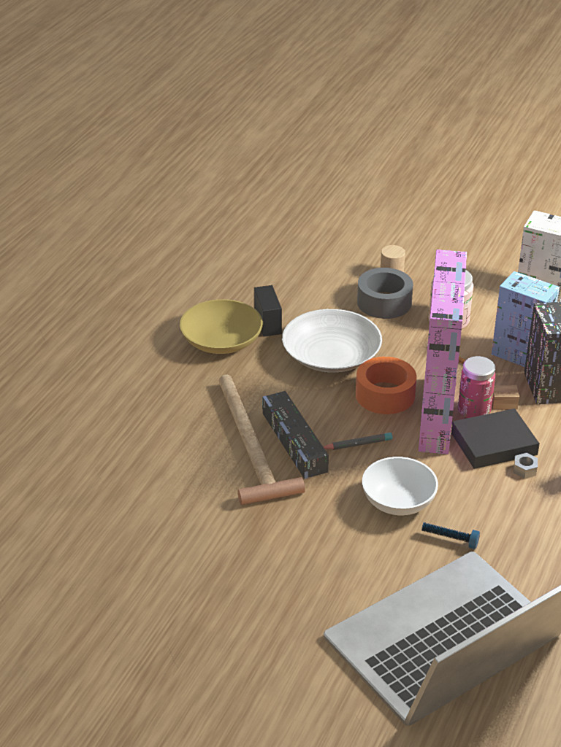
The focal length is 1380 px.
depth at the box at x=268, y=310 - 2.63 m
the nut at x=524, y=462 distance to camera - 2.38 m
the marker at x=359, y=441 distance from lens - 2.41 m
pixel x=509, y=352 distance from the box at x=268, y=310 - 0.46 m
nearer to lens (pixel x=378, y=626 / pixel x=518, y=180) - Pixel x=378, y=626
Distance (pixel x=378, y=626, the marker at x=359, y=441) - 0.43 m
